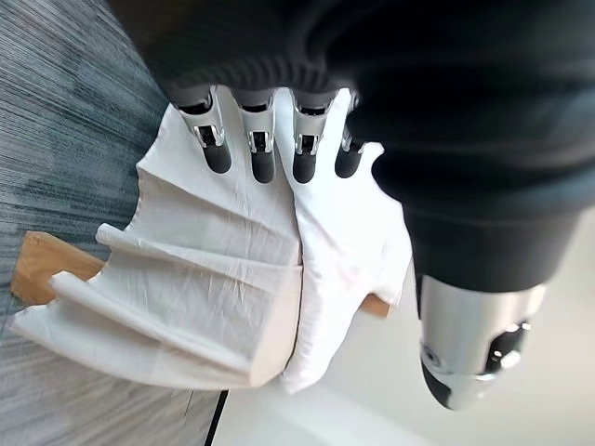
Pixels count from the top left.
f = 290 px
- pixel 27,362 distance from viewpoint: 71.2cm
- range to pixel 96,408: 95.6cm
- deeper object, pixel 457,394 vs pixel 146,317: pixel 146,317
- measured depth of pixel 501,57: 5.1cm
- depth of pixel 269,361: 49.7cm
